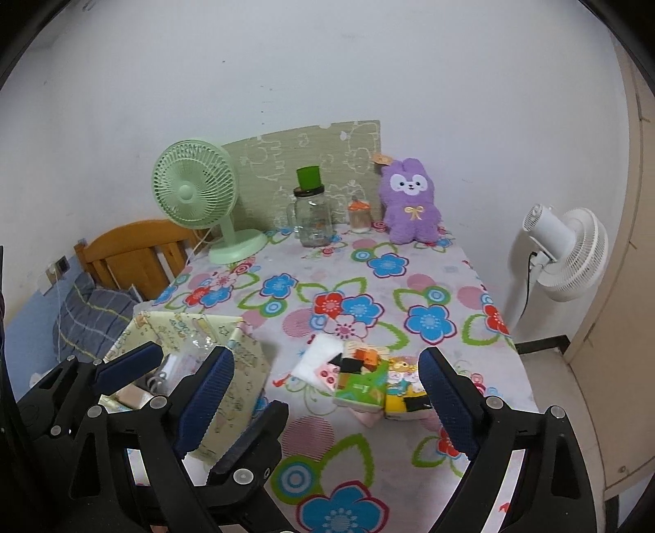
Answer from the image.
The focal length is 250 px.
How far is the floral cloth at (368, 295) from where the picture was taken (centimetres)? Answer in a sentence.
Measured from the camera, the floral cloth at (368, 295) is 42.3 cm away.

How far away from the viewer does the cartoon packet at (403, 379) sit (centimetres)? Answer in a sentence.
Looking through the camera, the cartoon packet at (403, 379) is about 25.4 cm away.

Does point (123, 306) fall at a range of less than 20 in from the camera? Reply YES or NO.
NO

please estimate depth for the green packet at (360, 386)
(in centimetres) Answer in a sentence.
The depth of the green packet at (360, 386) is 23.9 cm.

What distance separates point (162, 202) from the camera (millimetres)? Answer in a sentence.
The camera sees point (162, 202) at a depth of 477 mm.

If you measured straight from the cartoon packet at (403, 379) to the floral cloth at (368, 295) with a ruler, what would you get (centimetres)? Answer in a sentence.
distance from the cartoon packet at (403, 379) to the floral cloth at (368, 295) is roughly 18.9 cm

